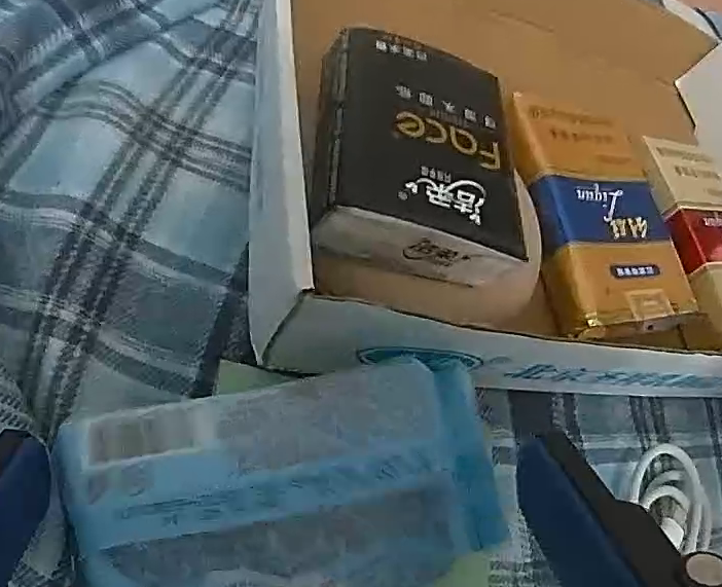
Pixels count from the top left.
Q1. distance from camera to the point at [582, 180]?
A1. 204 millimetres.

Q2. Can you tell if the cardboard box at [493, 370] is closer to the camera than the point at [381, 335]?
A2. Nope.

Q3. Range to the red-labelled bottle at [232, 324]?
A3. Not visible.

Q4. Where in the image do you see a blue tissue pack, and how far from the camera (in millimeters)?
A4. [287, 493], 104 millimetres

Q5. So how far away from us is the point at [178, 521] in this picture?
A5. 97 millimetres.

